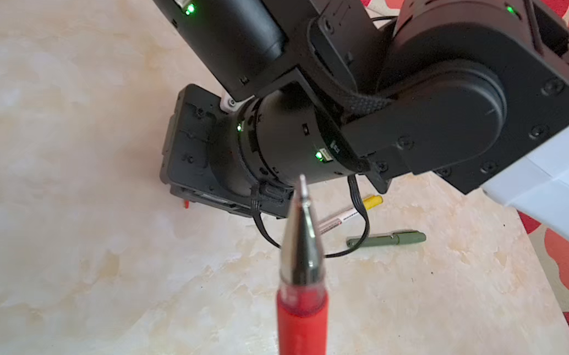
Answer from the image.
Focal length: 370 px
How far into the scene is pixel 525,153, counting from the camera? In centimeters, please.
~13.8 centimeters.

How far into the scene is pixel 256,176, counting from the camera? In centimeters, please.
~22.2 centimeters.

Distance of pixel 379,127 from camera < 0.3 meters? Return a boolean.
True

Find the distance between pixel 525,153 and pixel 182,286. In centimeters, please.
~26.1 centimeters.

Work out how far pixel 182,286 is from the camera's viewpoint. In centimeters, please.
~30.7 centimeters.

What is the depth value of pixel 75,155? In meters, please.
~0.306 meters.

